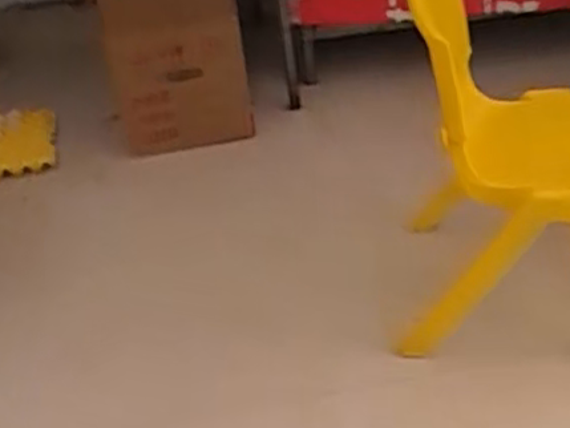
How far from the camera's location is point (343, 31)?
2074mm

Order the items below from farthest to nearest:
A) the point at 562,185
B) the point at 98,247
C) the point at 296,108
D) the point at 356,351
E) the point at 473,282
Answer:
the point at 296,108
the point at 98,247
the point at 356,351
the point at 473,282
the point at 562,185

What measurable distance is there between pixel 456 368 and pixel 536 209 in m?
0.307

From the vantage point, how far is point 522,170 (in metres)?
1.307

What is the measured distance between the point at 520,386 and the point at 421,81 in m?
1.028

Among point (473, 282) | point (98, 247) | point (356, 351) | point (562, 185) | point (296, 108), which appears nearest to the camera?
point (562, 185)

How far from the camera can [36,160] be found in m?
2.001

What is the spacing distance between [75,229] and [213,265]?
1.042 feet

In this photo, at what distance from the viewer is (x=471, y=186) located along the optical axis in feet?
4.339

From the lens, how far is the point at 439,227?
170.7 centimetres

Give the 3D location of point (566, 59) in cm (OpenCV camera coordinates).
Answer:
(71.2, -39.1, 214.1)

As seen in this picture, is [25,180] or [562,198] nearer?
[562,198]

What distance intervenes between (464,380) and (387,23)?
100.6 centimetres

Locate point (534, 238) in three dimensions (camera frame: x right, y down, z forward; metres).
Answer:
(0.387, 0.038, 1.315)

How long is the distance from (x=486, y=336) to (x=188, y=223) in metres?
0.758

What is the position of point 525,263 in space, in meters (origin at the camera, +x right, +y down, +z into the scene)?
(0.379, 0.079, 1.339)

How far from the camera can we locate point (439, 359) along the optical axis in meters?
1.442

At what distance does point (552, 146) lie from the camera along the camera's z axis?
4.262 feet

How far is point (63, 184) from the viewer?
1.963 metres

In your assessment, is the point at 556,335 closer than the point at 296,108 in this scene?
Yes

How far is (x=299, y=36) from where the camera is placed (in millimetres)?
2061

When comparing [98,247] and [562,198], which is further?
[98,247]

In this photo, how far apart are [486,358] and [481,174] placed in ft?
1.032
